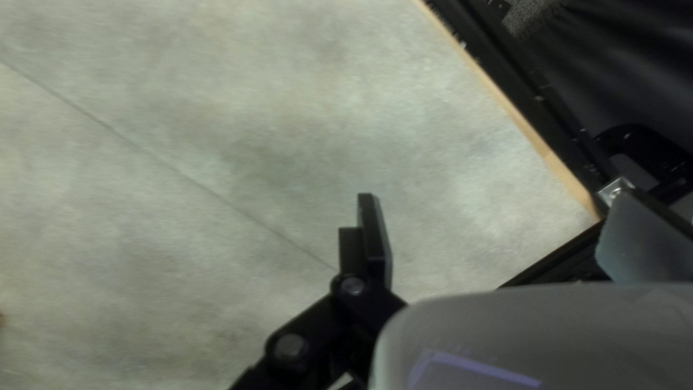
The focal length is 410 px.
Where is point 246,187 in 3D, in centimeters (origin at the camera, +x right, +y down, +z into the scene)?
(-6.6, -0.5, 27.0)

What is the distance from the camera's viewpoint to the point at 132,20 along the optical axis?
20.9 cm

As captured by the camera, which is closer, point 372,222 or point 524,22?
point 372,222

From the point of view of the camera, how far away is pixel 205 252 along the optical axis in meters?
0.301

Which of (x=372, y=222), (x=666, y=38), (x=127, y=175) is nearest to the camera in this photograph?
(x=372, y=222)

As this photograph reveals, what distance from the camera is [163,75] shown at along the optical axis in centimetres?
22.6

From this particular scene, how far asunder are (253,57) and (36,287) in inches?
10.02

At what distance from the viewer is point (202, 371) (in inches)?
15.11

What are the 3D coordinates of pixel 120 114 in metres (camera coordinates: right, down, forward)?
(-0.132, -0.047, 0.237)

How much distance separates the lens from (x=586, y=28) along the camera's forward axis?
93.3 cm

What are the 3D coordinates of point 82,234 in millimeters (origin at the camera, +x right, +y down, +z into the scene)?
(-186, 28, 286)

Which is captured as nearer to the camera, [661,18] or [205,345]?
[205,345]

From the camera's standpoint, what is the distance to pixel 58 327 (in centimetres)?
33.9

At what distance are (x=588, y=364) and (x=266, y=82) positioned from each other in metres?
0.206

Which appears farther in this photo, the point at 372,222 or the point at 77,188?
the point at 77,188

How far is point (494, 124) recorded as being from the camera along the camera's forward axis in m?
0.253

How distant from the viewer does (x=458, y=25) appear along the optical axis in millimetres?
222

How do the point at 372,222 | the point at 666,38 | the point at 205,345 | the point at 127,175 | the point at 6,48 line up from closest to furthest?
the point at 372,222 < the point at 6,48 < the point at 127,175 < the point at 205,345 < the point at 666,38

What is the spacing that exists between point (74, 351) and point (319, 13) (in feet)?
1.170

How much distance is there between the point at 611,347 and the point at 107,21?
0.246 m

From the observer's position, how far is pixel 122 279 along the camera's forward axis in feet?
1.023

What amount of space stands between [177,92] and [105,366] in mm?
287

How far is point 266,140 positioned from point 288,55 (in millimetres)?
54
